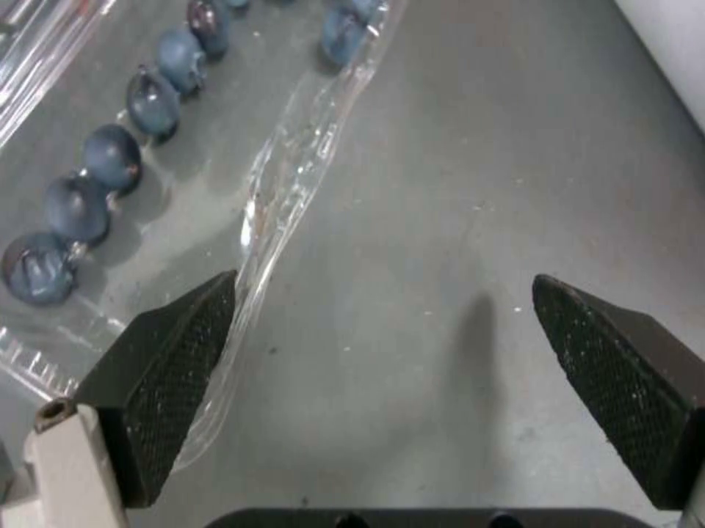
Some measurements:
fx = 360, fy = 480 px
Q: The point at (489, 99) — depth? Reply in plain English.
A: Seen from the camera, the point at (489, 99) lies at a depth of 6.7 inches.
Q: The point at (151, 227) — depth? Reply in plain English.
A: Seen from the camera, the point at (151, 227) lies at a depth of 5.6 inches.
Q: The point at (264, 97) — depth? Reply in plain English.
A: Seen from the camera, the point at (264, 97) lies at a depth of 6.4 inches.
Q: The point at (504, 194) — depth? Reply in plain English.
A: Seen from the camera, the point at (504, 194) lies at a depth of 6.1 inches.
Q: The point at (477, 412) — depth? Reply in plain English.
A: Seen from the camera, the point at (477, 412) lies at a depth of 5.1 inches.
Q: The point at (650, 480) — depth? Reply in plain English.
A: Seen from the camera, the point at (650, 480) lies at a depth of 2.9 inches.
